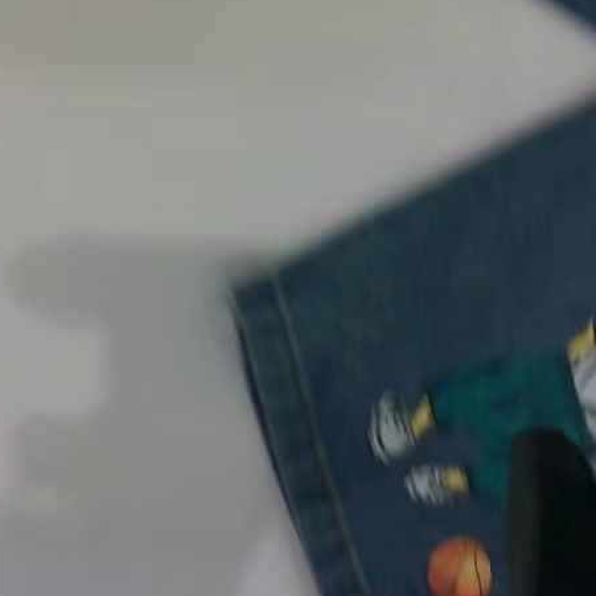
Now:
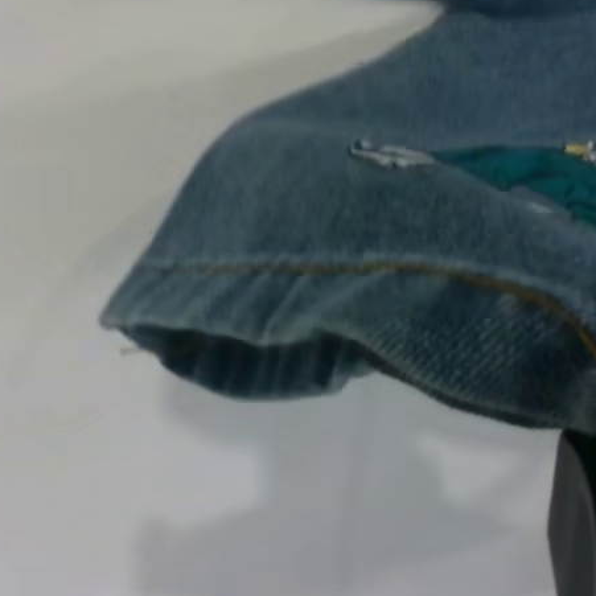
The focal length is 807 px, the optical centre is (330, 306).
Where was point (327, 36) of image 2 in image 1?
[574, 42]
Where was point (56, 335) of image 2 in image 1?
[269, 218]
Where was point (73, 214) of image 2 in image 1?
[316, 118]
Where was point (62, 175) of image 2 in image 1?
[318, 79]
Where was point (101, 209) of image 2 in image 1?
[340, 122]
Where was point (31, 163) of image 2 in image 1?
[295, 58]
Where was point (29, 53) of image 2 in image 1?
out of view
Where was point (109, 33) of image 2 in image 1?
out of view
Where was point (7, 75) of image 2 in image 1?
out of view
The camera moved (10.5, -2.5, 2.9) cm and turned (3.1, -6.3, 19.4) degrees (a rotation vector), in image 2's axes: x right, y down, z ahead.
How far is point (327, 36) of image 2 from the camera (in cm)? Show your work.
Match in image 1: (574, 42)
Lens distortion: small
Corrected for the turn = (574, 42) rotated by (-3.1, 6.3, -19.4) degrees = (569, -1)
Parallax in x = 569 - 327 = 242 px
Pixels from centre = 569 - 330 = 239 px
Depth = (focal length · move right - pixels from centre · move ahead) / parallax = (807 · 10.5 - 239 · 2.9) / 242 = (8473.5 - 693.1) / 242 = 7780.4 / 242 = 32.2 cm
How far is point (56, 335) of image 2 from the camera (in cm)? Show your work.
Match in image 1: (269, 218)
Lens distortion: small
Corrected for the turn = (269, 218) rotated by (-3.1, 6.3, -19.4) degrees = (338, 272)
Parallax in x = 338 - 56 = 282 px
Pixels from centre = 338 - 330 = 8 px
Depth = (focal length · move right - pixels from centre · move ahead) / parallax = (807 · 10.5 - 8 · 2.9) / 282 = (8473.5 - 23.2) / 282 = 8450.3 / 282 = 30.0 cm
